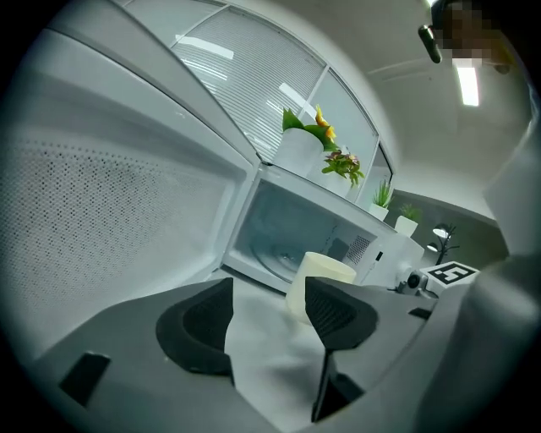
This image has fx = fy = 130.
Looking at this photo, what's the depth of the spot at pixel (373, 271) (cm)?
~23.5 centimetres
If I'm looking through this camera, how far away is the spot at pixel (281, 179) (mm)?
~234 millimetres
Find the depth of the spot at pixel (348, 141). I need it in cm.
~108.6 centimetres
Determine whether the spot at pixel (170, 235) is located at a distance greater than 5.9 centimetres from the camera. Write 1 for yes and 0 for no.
1
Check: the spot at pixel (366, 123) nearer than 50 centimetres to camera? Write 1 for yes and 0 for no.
0
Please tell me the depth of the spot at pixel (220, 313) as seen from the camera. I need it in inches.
~2.7 inches
